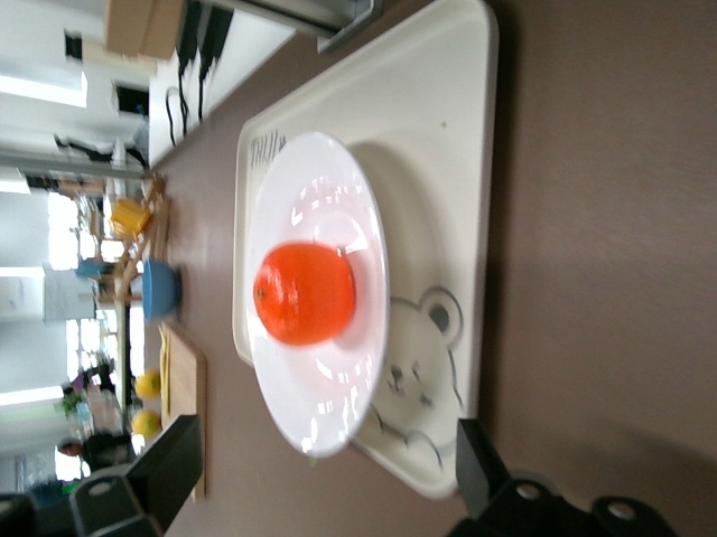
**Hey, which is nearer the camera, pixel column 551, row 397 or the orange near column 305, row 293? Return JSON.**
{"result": "pixel column 551, row 397"}

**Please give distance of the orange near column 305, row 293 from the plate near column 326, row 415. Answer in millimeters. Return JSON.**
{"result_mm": 95}

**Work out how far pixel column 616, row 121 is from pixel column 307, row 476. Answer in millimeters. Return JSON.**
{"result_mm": 356}

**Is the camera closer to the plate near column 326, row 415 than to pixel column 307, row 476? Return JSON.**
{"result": true}

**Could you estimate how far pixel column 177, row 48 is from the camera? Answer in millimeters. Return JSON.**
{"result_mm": 811}

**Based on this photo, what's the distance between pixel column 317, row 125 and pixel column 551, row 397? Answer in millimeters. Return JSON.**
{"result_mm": 278}

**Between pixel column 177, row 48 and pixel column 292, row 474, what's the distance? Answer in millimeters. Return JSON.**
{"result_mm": 786}

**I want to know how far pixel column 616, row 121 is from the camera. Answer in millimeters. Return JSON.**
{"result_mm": 162}

